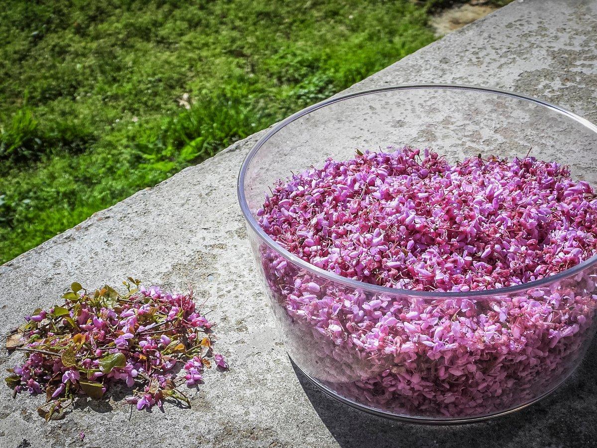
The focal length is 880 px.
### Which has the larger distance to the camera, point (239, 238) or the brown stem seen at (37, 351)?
point (239, 238)

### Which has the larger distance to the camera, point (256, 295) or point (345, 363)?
point (256, 295)

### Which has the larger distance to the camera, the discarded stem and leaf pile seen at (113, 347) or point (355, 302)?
discarded stem and leaf pile seen at (113, 347)

